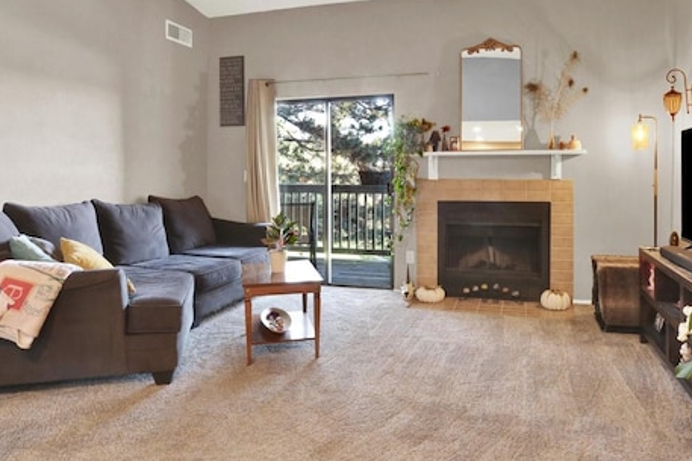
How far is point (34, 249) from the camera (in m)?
2.627
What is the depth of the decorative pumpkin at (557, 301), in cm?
402.0
